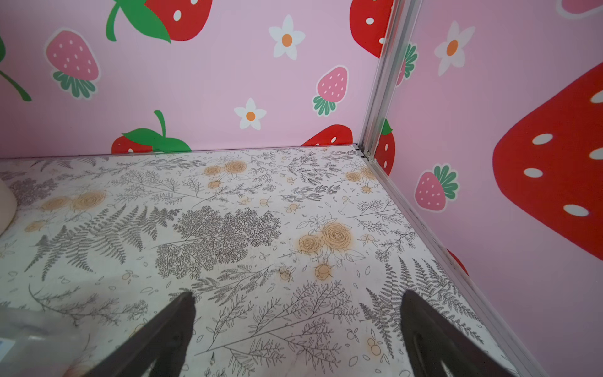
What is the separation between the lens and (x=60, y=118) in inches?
14.90

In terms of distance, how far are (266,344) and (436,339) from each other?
0.563ft

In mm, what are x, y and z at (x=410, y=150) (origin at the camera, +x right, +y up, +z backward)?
(213, 59, -397)

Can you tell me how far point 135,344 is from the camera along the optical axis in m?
0.065

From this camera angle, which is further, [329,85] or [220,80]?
[329,85]

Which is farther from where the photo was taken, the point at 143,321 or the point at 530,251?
the point at 530,251

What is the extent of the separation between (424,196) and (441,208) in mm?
37

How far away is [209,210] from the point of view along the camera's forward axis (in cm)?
31.2

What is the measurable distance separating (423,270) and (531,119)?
189 millimetres

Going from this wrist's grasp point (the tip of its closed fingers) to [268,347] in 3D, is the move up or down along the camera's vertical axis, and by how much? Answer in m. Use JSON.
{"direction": "down", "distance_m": 0.090}

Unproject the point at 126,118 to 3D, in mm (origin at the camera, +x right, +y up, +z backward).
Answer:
(-325, 115, -400)

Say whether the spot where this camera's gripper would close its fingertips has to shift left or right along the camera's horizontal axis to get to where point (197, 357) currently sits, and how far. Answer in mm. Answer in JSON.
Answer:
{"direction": "left", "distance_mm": 87}

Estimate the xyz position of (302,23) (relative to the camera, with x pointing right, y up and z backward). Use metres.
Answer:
(0.009, 0.261, -0.366)

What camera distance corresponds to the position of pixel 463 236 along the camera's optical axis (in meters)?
0.300

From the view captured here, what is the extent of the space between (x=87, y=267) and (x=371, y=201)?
14.93 inches

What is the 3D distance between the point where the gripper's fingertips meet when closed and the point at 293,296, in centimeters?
14.8

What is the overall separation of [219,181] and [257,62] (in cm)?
21.4

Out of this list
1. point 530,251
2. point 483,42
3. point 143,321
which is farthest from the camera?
point 483,42

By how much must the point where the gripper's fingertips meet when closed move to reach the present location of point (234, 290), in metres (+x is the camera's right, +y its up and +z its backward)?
(-0.068, -0.058, -0.135)

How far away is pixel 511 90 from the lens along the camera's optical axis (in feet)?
0.768

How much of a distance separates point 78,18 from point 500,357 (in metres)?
0.653

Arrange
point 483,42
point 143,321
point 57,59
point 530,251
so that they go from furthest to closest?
point 57,59 > point 483,42 > point 530,251 > point 143,321

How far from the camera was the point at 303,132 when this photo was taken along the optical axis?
1.595ft

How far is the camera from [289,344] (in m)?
0.196

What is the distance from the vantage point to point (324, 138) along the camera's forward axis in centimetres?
50.6

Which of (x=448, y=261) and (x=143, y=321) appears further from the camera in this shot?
(x=448, y=261)

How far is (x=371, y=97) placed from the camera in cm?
45.9
